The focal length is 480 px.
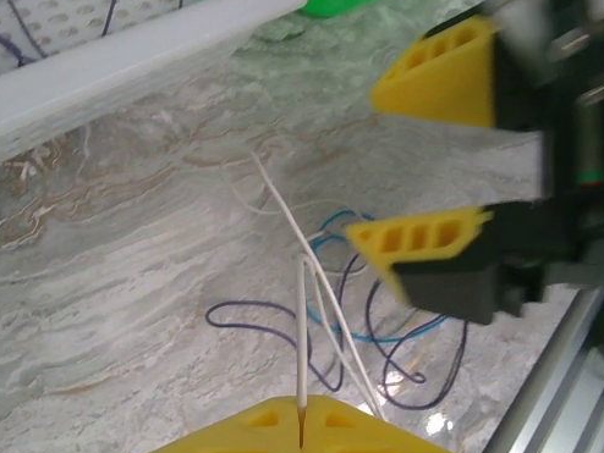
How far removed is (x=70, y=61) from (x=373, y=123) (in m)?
0.22

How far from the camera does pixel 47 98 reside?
142mm

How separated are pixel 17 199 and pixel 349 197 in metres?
0.18

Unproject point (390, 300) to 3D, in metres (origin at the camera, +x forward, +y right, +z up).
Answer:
(0.285, 0.053, -0.045)

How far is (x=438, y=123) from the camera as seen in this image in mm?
352

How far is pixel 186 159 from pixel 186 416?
13.6cm

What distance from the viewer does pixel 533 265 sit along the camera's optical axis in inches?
6.14

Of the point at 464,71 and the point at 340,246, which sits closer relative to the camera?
the point at 464,71

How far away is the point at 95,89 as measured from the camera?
15.1 centimetres

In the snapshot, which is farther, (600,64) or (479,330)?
(479,330)

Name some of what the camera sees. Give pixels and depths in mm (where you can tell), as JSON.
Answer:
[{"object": "white cable", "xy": [302, 331]}, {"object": "marbled table", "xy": [43, 318], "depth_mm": 214}]

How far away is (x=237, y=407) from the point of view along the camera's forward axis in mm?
233

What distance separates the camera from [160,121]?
27.0cm

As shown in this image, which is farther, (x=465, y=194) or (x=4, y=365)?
(x=465, y=194)

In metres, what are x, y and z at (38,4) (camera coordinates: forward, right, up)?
(0.258, -0.142, 0.120)

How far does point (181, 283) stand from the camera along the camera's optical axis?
24.3 centimetres

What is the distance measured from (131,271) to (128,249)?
0.037 ft

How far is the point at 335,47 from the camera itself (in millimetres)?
339
